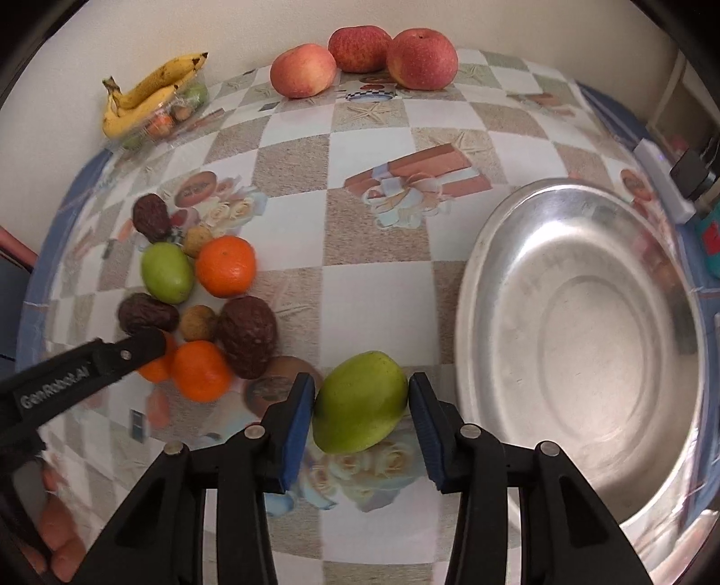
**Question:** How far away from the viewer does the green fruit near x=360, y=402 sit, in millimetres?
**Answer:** About 106 millimetres.

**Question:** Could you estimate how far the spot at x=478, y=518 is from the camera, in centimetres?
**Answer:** About 4.3 centimetres.

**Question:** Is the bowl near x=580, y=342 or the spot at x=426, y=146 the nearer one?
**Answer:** The bowl near x=580, y=342.

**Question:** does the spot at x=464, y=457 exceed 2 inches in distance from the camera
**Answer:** Yes.

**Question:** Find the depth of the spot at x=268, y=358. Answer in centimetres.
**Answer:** About 14.1 centimetres.

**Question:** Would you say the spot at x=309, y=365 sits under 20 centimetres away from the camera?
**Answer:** Yes.

